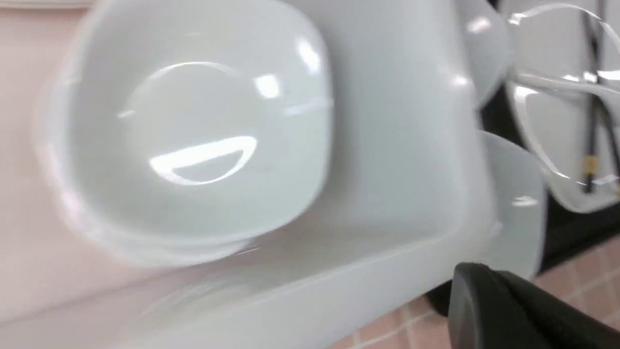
- Which one is more distant from the lens: the spot at 508,70 or the spot at 155,32?
= spot at 508,70
- depth from camera for the spot at 217,111
Answer in centimeters. Roughly is fine.
= 24
- Work out whether the spot at 613,47 or the spot at 368,23 is the more distant one.
= spot at 613,47
- How far does the camera sit from the spot at 342,61, in centimeters? Roughly is fine.
= 25
- What's the depth of the spot at 381,48 in this frame, in centimeters? Roughly is fine.
= 23
